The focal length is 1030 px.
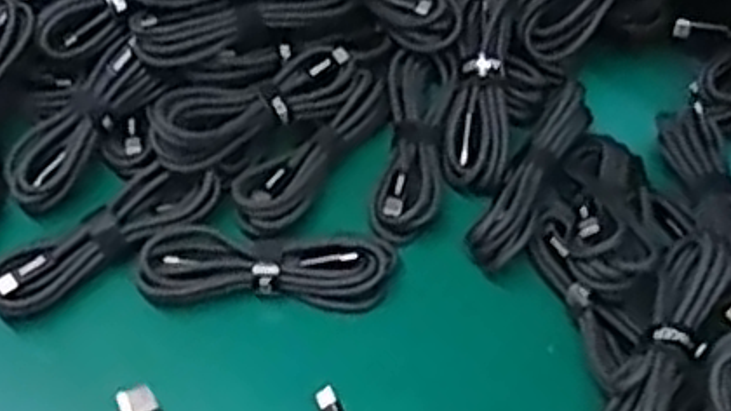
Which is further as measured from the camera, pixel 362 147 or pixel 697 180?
pixel 362 147

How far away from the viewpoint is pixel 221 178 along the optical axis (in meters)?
0.50

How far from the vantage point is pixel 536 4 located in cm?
52.7

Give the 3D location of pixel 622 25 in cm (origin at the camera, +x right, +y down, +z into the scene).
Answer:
(13.4, -9.4, 53.4)

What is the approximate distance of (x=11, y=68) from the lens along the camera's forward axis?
0.52 metres

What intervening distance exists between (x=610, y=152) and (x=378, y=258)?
0.12 meters

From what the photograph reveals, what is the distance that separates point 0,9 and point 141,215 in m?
0.13

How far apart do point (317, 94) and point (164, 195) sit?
0.293 ft

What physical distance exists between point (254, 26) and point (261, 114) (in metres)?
0.05

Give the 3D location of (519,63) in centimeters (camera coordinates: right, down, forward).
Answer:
(7.9, -7.3, 52.8)

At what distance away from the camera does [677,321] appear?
0.40 metres

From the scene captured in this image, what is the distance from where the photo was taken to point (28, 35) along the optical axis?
51.6 cm

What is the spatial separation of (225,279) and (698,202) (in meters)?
0.22

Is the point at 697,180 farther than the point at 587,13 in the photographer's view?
No

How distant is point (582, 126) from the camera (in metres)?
0.50

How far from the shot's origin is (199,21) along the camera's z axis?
1.676ft

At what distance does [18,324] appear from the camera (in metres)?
0.46

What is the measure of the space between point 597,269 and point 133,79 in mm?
247

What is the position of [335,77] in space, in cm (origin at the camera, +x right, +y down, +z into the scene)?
(-1.5, -6.4, 51.4)

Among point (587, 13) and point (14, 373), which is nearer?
point (14, 373)

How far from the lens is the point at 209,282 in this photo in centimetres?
46.5
